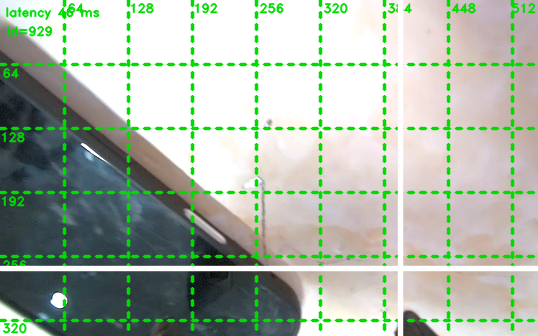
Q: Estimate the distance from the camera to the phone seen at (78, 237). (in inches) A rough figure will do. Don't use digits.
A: four inches
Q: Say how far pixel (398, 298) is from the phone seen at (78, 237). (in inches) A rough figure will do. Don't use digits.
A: five inches
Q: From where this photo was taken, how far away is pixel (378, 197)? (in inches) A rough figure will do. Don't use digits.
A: four inches
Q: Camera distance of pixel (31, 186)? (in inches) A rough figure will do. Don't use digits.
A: four inches
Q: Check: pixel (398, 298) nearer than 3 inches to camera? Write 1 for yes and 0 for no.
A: 0
